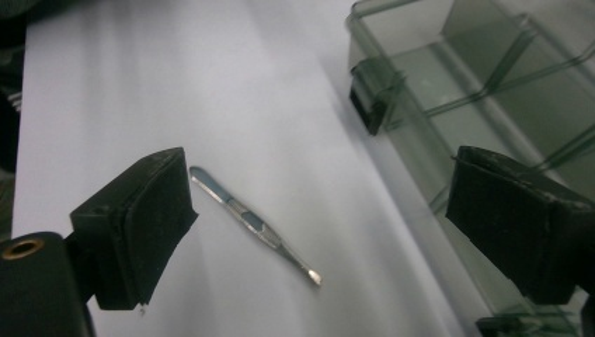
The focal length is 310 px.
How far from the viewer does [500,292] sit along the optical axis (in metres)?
0.114

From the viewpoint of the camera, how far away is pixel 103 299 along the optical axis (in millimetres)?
67

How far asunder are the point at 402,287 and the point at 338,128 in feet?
0.275

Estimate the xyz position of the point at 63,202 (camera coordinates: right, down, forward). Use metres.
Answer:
(-0.121, 0.018, 0.157)

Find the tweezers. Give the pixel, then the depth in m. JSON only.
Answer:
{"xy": [256, 226], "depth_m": 0.143}

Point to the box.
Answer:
(423, 98)

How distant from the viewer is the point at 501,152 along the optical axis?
15.1 cm

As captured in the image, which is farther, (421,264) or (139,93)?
(139,93)

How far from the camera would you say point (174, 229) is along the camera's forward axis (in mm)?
86

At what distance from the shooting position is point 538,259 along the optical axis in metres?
0.066

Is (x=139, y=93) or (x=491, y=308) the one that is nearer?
(x=491, y=308)

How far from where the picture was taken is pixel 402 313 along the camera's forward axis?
0.124m

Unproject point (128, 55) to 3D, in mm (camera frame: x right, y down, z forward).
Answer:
(-112, -75, 202)

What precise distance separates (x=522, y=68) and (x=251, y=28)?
0.158m

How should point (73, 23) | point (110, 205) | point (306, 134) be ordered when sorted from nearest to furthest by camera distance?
1. point (110, 205)
2. point (306, 134)
3. point (73, 23)

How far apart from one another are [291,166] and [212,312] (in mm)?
76

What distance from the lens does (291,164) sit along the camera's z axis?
0.158 meters

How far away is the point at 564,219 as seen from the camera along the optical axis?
0.061 m
